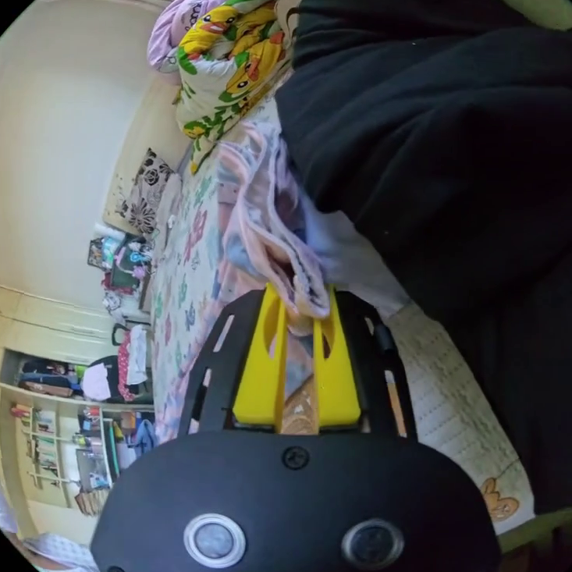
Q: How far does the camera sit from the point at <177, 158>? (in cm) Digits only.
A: 140.9
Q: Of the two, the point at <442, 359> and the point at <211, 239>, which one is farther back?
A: point at <211, 239>
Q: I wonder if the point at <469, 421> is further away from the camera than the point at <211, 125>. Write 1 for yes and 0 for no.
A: 0
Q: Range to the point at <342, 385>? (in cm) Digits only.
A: 6.6
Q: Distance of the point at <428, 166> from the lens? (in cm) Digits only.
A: 4.9
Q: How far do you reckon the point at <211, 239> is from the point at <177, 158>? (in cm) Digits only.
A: 141.6
